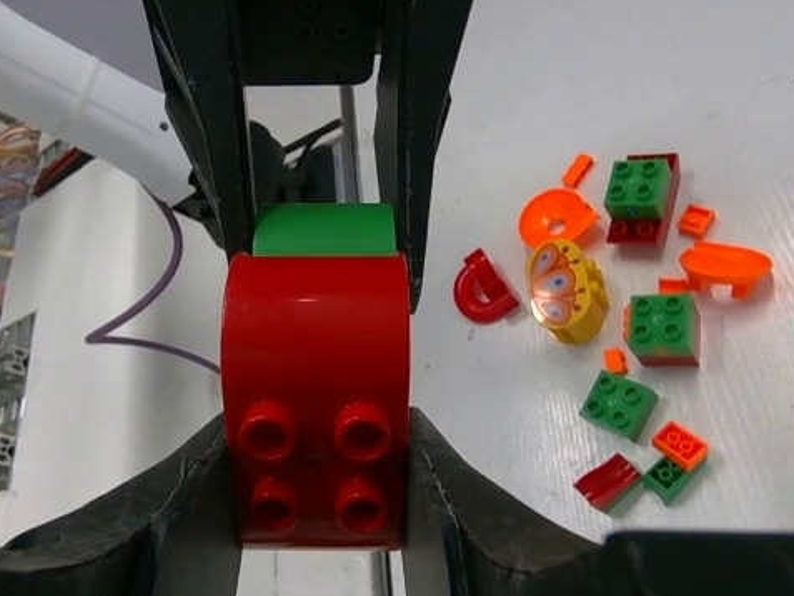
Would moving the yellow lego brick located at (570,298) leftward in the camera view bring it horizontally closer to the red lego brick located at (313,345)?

yes

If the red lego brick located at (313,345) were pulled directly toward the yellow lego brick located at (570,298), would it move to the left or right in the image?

right

